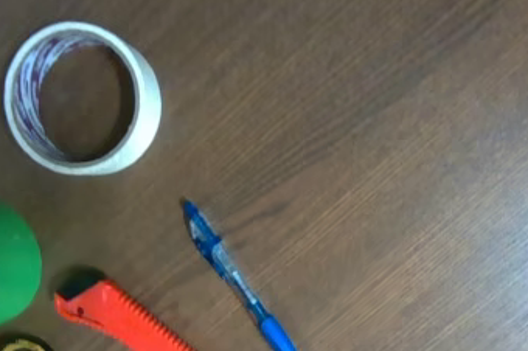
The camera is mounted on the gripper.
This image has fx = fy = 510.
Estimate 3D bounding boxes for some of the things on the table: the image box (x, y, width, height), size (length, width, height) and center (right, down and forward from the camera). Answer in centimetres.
1. white tape roll: [5, 22, 157, 154]; [9.4, 8.8, 2.5]; [-10.8, -4.6, 32.6] cm

